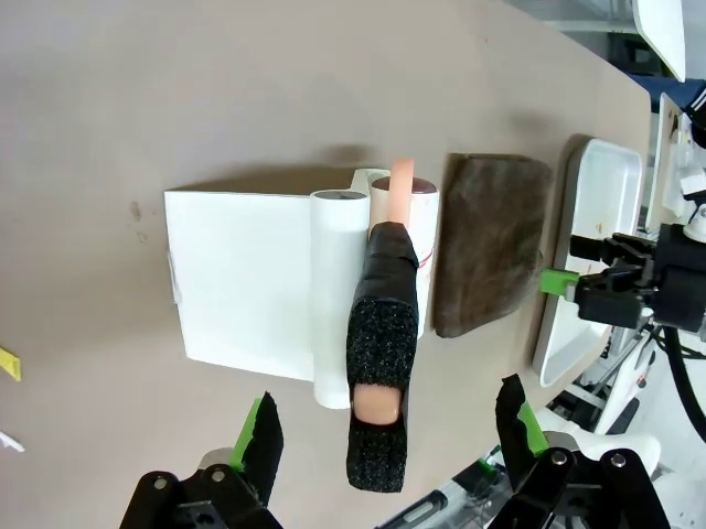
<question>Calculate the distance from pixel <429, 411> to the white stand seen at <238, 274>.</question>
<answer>Pixel <429, 411> and the white stand seen at <238, 274> sit about 29.9 cm from each other.</answer>
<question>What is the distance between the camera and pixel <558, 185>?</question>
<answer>The scene depth at pixel <558, 185> is 43.5 cm.</answer>
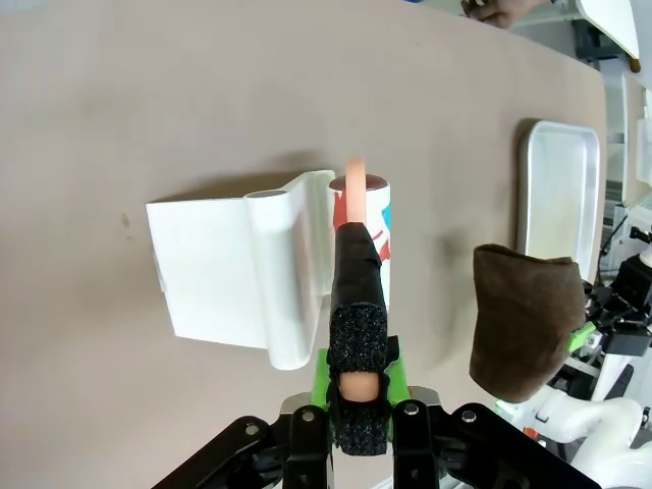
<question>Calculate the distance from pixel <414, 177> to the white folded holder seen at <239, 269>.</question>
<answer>Pixel <414, 177> and the white folded holder seen at <239, 269> sit about 20.8 cm from each other.</answer>
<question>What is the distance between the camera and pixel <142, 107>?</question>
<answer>The scene depth at pixel <142, 107> is 21.7 cm.</answer>
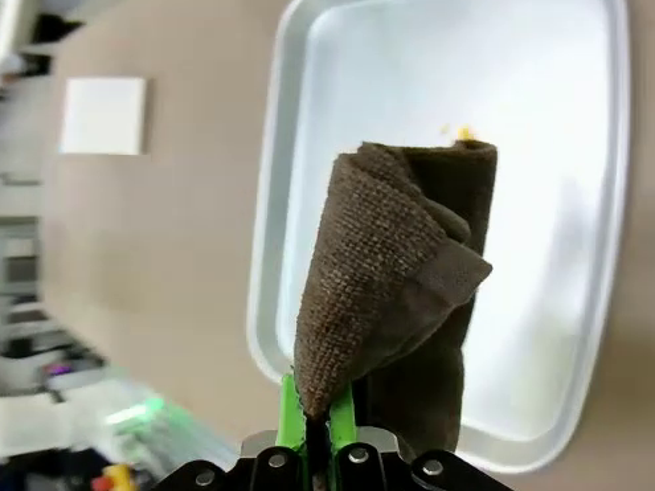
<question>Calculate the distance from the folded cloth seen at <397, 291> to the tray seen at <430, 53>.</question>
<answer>The folded cloth seen at <397, 291> and the tray seen at <430, 53> sit about 28.8 cm from each other.</answer>
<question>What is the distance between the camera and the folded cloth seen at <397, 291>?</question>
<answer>The scene depth at the folded cloth seen at <397, 291> is 11.5 cm.</answer>
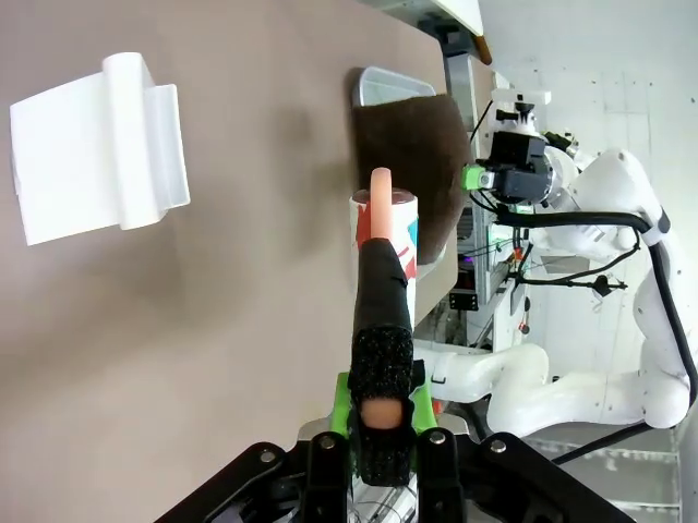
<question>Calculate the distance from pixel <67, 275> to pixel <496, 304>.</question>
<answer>Pixel <67, 275> and pixel <496, 304> sit about 201.0 cm from each other.</answer>
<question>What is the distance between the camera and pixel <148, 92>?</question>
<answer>The scene depth at pixel <148, 92> is 20.9 cm.</answer>
